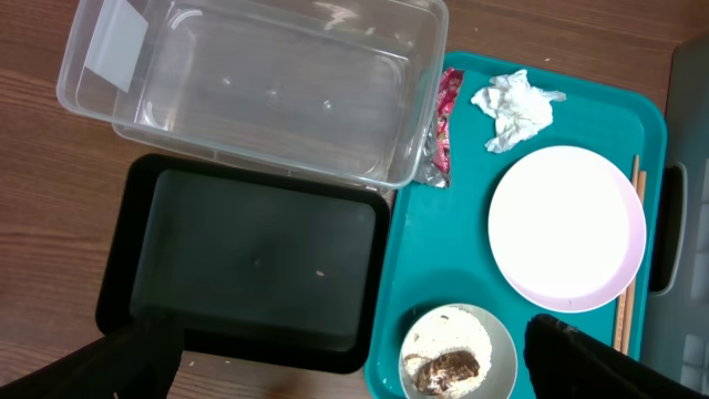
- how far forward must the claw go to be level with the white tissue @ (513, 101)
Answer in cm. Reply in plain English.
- The axial distance from the jaws to the white tissue @ (513, 101) is 34.0 centimetres.
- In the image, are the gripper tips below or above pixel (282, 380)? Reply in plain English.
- In the image, the gripper tips are above pixel (282, 380).
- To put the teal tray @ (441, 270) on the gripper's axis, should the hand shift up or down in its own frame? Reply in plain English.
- In the end effector's frame, pointing straight at the teal tray @ (441, 270) requires the gripper to move down.
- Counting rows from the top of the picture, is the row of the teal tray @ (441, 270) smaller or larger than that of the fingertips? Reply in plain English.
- The row number is smaller for the teal tray @ (441, 270).
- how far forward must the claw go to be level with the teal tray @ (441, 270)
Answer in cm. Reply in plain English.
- The axial distance from the jaws to the teal tray @ (441, 270) is 26.3 centimetres.
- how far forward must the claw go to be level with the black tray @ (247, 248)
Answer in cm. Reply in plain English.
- The axial distance from the jaws to the black tray @ (247, 248) is 26.2 centimetres.
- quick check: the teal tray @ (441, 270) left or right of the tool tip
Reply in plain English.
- To bring the tool in line with the teal tray @ (441, 270), nudge it right.
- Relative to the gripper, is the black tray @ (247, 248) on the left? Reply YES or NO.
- YES
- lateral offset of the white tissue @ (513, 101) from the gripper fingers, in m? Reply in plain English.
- Lining my fingers up with the white tissue @ (513, 101) takes a sideways move of 0.177 metres right.
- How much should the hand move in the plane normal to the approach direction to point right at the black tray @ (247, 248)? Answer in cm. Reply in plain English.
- The alignment correction needed for the black tray @ (247, 248) in the gripper's frame is 11.9 centimetres left and 15.0 centimetres down.
